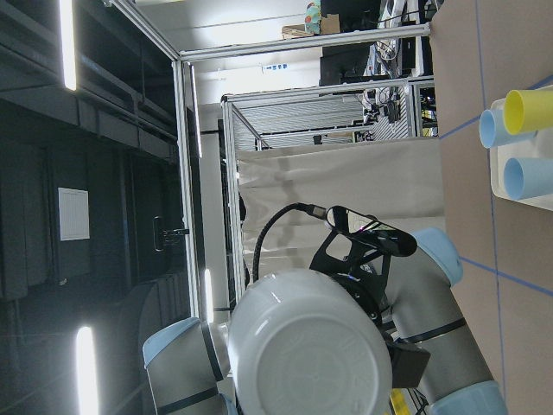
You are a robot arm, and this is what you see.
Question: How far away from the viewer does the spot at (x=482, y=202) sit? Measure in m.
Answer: Approximately 1.05m.

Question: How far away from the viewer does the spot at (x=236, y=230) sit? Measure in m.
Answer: Approximately 2.02m.

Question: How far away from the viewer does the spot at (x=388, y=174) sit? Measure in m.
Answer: Approximately 1.94m.

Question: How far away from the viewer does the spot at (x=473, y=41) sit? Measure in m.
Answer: Approximately 1.03m.

